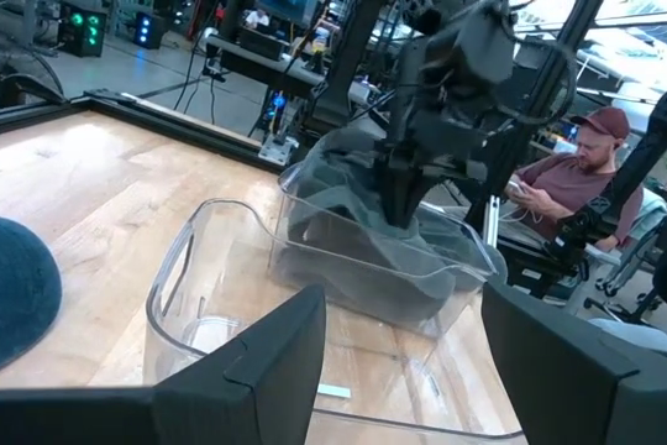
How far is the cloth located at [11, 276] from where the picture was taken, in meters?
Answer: About 0.261 meters
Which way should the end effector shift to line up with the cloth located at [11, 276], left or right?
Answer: Left
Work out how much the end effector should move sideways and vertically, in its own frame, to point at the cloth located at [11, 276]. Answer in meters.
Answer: Left 0.242 meters, down 0.064 meters
